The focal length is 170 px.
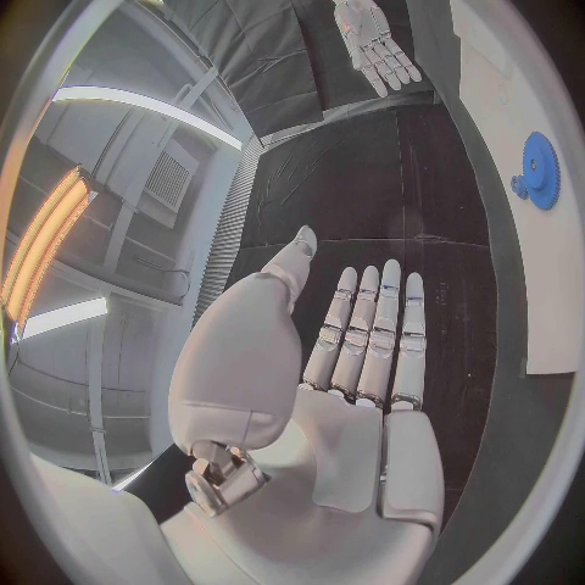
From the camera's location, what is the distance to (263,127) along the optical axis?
3.497 ft

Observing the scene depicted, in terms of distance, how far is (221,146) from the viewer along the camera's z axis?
1813mm

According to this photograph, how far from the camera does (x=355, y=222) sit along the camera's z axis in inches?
27.24

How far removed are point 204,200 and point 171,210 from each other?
390 millimetres

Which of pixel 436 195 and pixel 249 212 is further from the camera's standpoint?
pixel 249 212

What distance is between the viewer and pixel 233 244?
1.19 meters

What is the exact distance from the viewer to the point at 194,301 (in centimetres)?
130.1

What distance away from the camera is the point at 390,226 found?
23.71 inches

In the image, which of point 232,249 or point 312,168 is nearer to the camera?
point 312,168

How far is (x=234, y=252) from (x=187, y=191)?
1.25 meters

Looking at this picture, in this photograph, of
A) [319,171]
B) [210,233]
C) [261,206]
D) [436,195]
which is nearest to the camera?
[436,195]

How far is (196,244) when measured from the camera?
1487 mm

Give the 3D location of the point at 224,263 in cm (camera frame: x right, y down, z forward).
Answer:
(-54.4, -18.0, 119.8)

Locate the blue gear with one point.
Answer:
(536, 160)

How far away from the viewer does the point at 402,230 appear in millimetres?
571

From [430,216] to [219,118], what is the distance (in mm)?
2749

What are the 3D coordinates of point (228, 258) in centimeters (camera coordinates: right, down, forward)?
(-50.9, -20.7, 118.6)

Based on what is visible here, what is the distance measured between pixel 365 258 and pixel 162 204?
1.99 m
